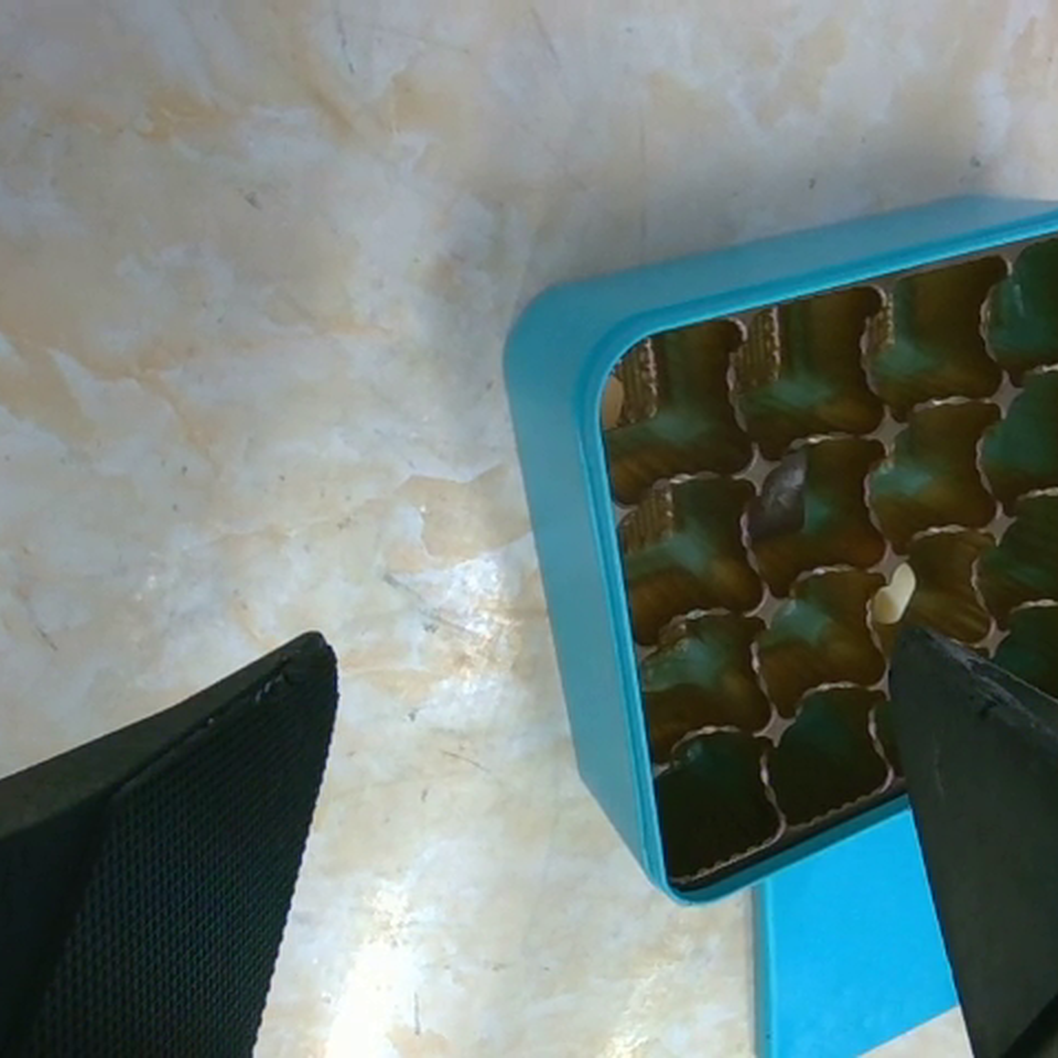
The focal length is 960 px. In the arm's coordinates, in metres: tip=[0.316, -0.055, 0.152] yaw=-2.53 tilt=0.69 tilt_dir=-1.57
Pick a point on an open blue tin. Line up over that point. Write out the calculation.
Open blue tin: at (571, 574)
Going straight down, the gripper lands at: (406, 459)
Gap right in the image ≈ 0.037 m
Gap up in the image ≈ -0.029 m
Image right, in the arm's axes = (cos(yaw), sin(yaw)) = (cos(-2.53), sin(-2.53)) = (-0.819, -0.574)
Image up, in the arm's axes = (-sin(yaw), cos(yaw)) = (0.574, -0.819)
Move = gap right × image right + gap up × image up = 0.037 × (-0.819, -0.574) + (-0.029) × (0.574, -0.819) = (-0.047, 0.003) m
Goal = tip + move = (0.316, -0.055) + (-0.047, 0.003) = (0.269, -0.052) m
Distance to move = √((-0.047)² + 0.003²) = 0.047 m
Lined up before the move (within 0.02 m)? 0.047 ≥ 0.02, so no
